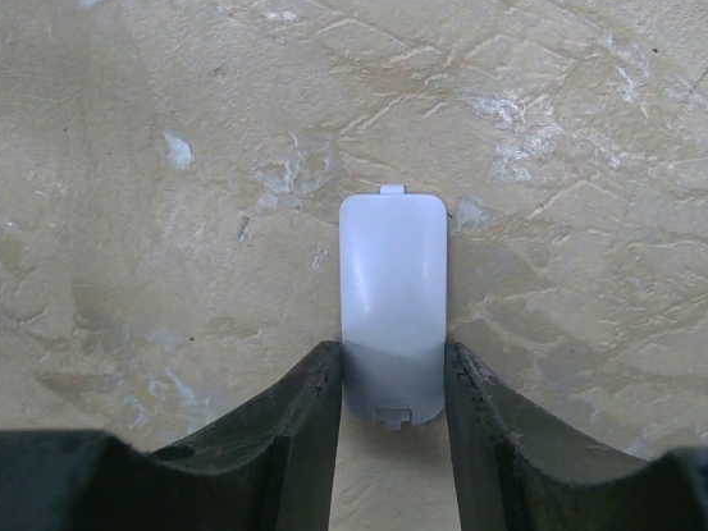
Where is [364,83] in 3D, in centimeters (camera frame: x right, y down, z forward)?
(0.3, -4.4, 13.6)

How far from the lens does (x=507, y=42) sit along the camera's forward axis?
0.423ft

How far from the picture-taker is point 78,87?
0.145m

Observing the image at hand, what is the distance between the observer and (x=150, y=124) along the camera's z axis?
0.145m

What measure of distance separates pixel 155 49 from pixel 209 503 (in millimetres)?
123

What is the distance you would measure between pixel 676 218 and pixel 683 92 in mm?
31

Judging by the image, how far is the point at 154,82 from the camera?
142 millimetres

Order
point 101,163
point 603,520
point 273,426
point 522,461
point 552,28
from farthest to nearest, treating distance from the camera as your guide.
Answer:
point 101,163, point 552,28, point 273,426, point 522,461, point 603,520

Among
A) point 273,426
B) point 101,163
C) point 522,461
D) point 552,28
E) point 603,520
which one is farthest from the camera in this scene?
point 101,163

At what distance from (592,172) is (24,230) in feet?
0.493

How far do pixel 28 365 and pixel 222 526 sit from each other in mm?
142

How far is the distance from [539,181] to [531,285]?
0.028m

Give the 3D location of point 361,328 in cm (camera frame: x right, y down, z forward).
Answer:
(0.2, 1.6, 14.5)

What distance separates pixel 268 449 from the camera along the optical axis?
3.01 inches

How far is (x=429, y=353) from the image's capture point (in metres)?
0.144

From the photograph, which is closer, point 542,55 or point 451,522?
point 542,55

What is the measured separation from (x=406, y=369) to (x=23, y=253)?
0.109 m

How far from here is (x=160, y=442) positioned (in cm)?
16.9

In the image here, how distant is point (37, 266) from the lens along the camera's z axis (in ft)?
0.522

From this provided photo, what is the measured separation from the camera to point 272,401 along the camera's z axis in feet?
0.327

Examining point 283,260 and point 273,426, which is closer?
point 273,426

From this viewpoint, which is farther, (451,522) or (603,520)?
(451,522)

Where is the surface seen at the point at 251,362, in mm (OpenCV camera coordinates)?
(-28, 27, 159)
